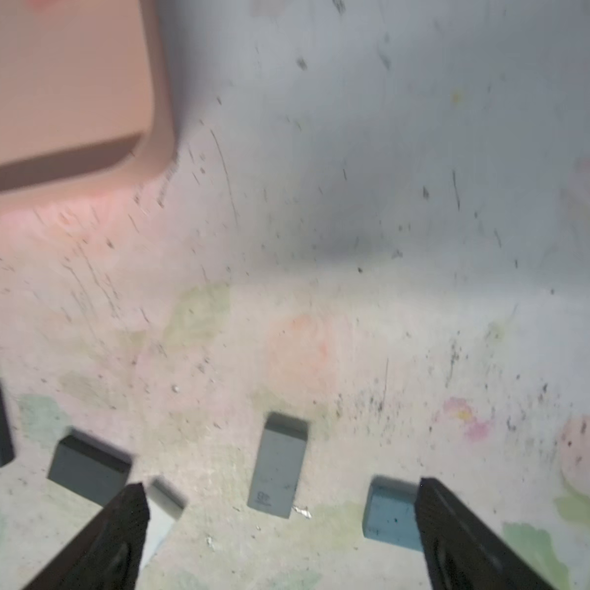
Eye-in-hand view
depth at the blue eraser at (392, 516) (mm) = 181
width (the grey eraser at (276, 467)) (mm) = 25
